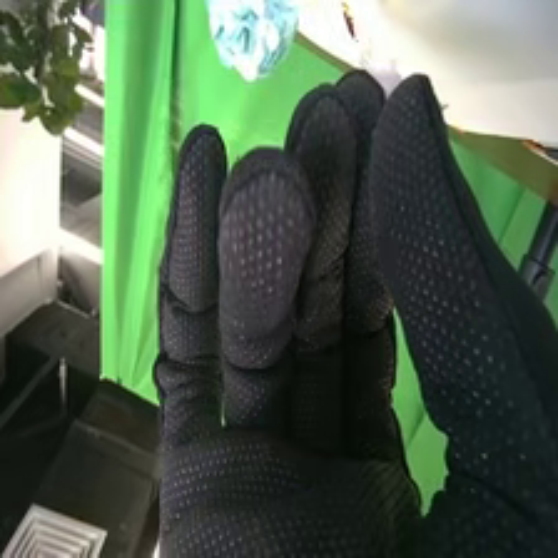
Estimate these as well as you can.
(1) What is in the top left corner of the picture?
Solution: A plant with green leaves
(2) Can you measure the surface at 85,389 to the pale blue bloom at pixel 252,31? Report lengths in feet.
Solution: about 8.9 feet
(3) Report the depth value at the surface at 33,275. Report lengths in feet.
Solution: about 9.4 feet
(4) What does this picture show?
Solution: A black, dotted glove-like hand with its fingers extended is in front of a bright green cloth, with a pale blue, petal-like object above it.
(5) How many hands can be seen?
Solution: There is one hand in view.
